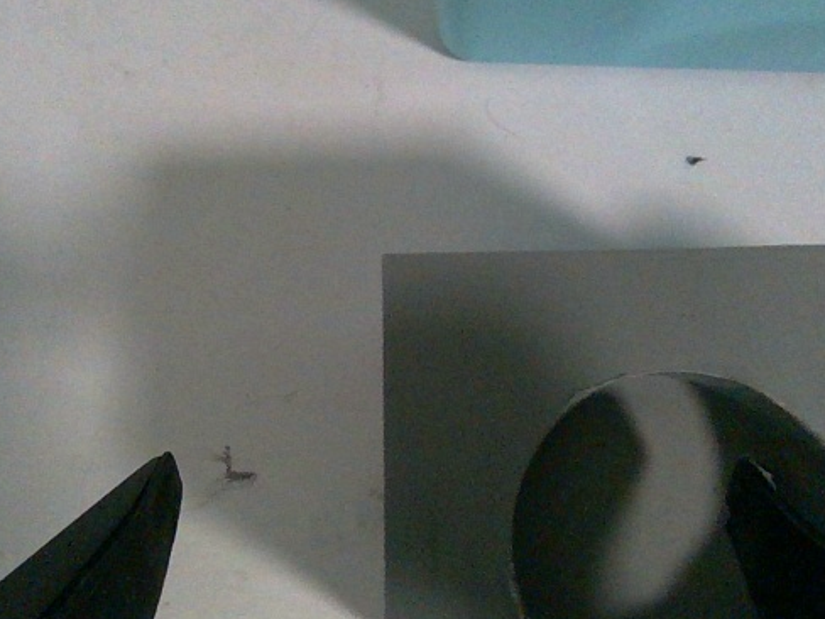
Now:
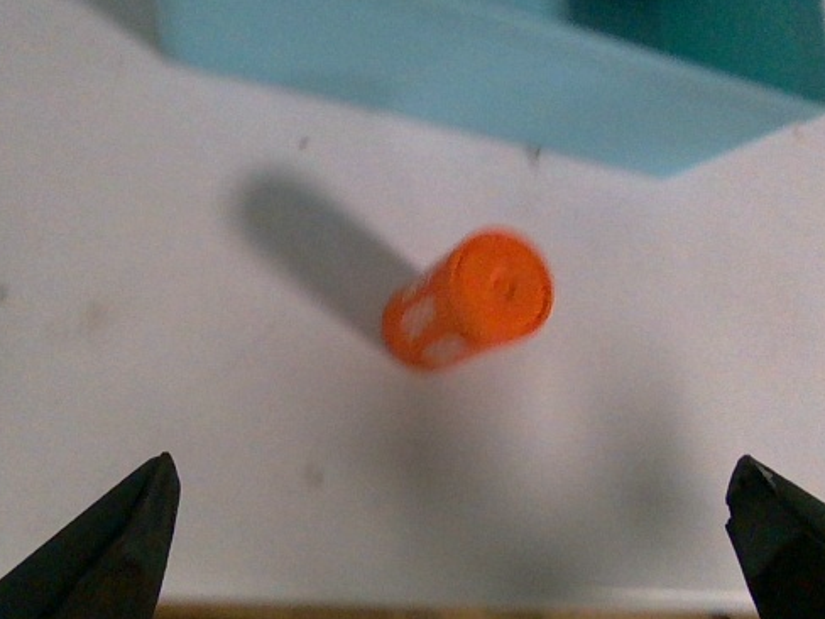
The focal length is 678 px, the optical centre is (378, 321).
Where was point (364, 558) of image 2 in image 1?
out of view
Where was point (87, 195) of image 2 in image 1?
[351, 310]
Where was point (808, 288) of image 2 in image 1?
out of view
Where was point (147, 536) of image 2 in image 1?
on the gripper
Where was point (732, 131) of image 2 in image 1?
out of view
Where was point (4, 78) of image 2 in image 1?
[224, 143]
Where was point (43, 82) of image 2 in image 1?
[275, 137]
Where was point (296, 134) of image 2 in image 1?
[680, 149]
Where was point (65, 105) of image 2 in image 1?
[308, 169]
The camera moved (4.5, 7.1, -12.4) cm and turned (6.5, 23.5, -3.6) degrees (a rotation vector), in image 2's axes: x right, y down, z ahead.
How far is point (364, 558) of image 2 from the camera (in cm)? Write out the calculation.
Same point in image 1: out of view, so can't triangulate
Depth by eye ≈ 29.9 cm
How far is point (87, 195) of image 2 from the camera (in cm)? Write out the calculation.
Same point in image 1: (351, 310)
Lens distortion: small
Corrected for the turn = (351, 310) rotated by (-6.5, -23.5, 3.6) degrees = (48, 380)
Disparity in y = 380 - 195 = 185 px
Pixels from centre = 380 - 321 = 59 px
Depth = (focal length × move down - pixels from centre × move ahead) / disparity = (678 × 7.1 - 59 × (-12.4)) / 185 = (4813.8 - (-731.6)) / 185 = 5545.4 / 185 = 30.0 cm
